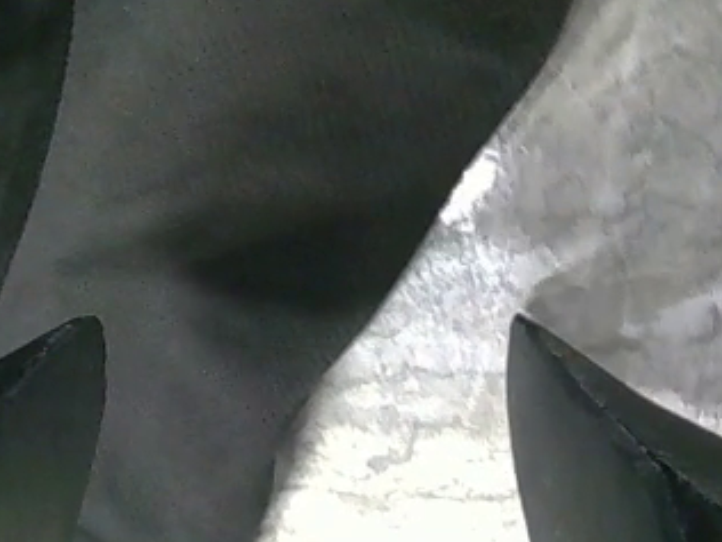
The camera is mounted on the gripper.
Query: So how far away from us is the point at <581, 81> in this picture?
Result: ~0.128 m
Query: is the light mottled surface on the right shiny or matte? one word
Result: Shiny
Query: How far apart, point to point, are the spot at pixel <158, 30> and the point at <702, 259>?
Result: ~0.088 m
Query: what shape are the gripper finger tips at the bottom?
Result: Tapered, with narrow rounded points
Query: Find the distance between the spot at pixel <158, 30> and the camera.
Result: ~0.134 m
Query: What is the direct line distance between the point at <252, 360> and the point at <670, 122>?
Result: ~0.082 m
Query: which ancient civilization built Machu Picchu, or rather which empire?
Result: Machu Picchu was built by the Inca Empire in the 15th century.
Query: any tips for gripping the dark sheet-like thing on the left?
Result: Pinch gently near its edge
